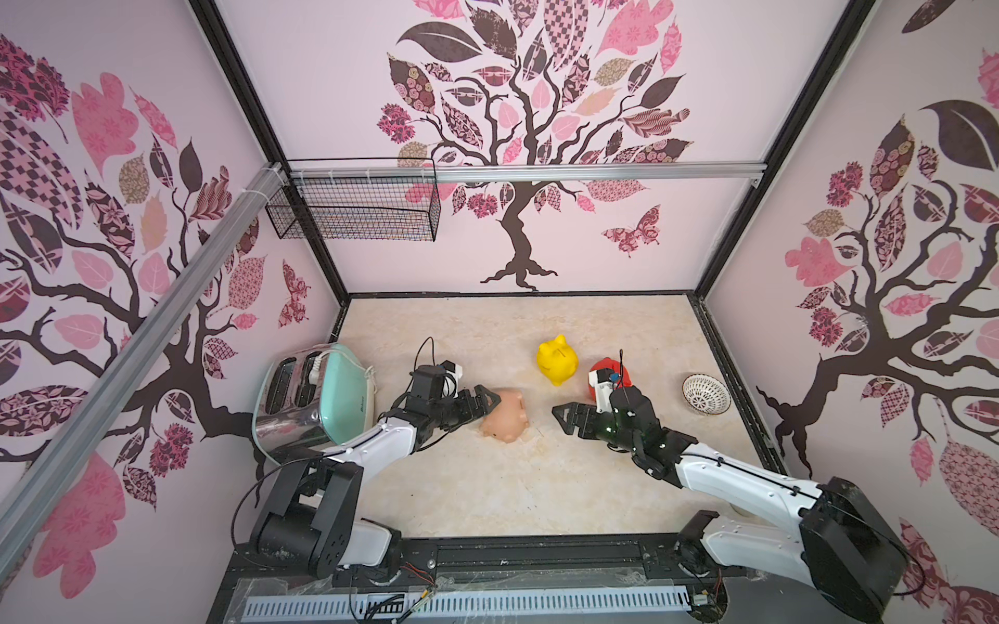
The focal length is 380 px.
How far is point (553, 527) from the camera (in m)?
0.80
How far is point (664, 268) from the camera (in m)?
1.23
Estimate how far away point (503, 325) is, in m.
1.16
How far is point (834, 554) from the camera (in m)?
0.41
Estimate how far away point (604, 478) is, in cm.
86.3
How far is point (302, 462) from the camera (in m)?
0.46
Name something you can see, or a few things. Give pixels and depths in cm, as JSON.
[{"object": "black wire basket", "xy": [341, 210], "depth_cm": 123.3}, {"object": "black base rail", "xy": [635, 565], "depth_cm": 75.5}, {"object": "white sink strainer", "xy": [707, 394], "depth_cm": 97.7}]
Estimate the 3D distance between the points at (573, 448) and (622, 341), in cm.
37.7
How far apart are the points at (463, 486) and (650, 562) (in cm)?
41.2
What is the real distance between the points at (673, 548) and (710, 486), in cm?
30.0
